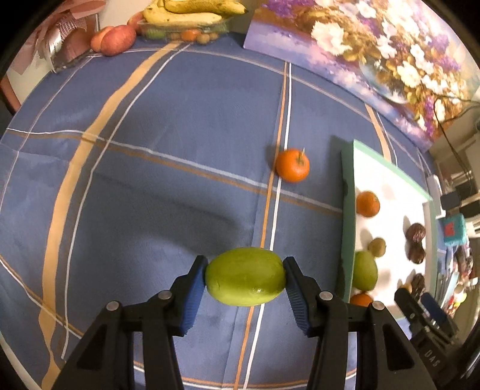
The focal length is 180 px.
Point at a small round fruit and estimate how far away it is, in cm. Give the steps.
Pixel: (292, 164)
Edges: (292, 148), (292, 182)
Size in the image = 182 - 148 = 34 px
Real size ≈ 3.4 cm
Distance from the camera = focal length · real size / size in the image = 180 · 3.4 / 34 = 18.0 cm
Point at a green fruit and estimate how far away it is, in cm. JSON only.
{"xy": [242, 277], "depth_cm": 9.4}
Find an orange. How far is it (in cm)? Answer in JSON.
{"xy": [367, 201], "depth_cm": 18.0}
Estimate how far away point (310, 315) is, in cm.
6.5
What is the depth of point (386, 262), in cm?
19.6
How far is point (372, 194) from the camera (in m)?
0.181
